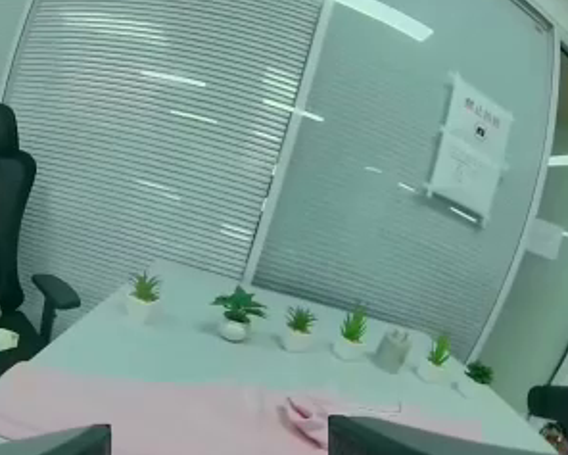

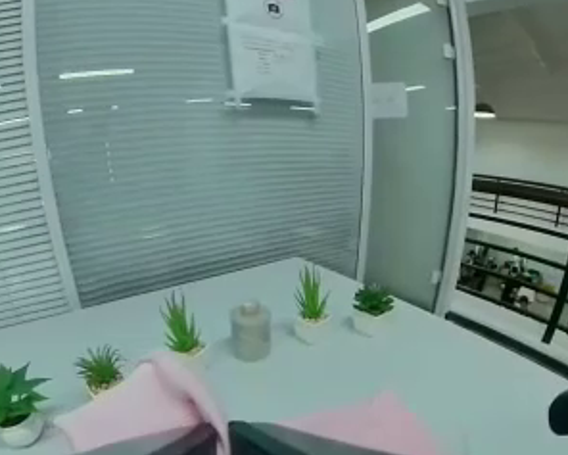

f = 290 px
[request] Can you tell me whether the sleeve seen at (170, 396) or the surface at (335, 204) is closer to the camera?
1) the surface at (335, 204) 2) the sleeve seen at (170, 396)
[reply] 2)
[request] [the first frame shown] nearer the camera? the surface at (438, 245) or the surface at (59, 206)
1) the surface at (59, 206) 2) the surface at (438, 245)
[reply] 1)
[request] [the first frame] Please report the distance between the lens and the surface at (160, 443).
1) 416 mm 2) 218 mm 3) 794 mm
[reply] 2)
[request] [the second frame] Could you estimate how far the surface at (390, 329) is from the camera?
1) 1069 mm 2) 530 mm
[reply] 2)
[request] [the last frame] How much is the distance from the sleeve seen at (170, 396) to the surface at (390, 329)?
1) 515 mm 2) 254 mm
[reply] 1)
